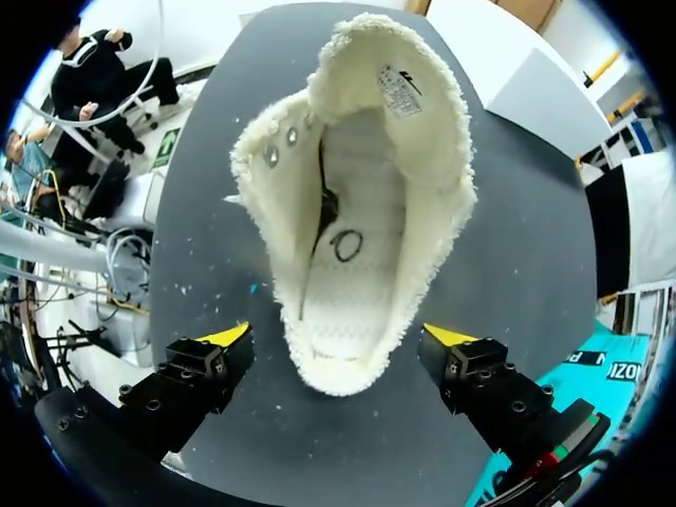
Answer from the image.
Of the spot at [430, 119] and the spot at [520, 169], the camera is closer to the spot at [430, 119].
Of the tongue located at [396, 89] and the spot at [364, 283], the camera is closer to the tongue located at [396, 89].
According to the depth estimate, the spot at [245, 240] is 16.8 cm from the camera.
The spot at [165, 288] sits 15.7 cm from the camera.
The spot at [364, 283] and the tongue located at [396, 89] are 12.4 cm apart.
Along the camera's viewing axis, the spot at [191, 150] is 18.0 cm out.
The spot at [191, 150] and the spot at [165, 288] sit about 14.1 cm from each other.
